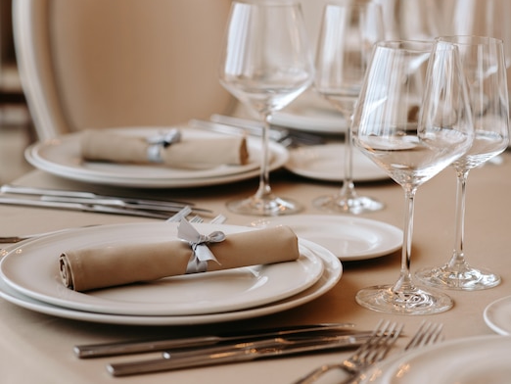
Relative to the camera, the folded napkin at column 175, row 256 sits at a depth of 1.20 meters.
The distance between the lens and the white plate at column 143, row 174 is 1.58 meters.
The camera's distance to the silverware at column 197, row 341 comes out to 1.09 meters.
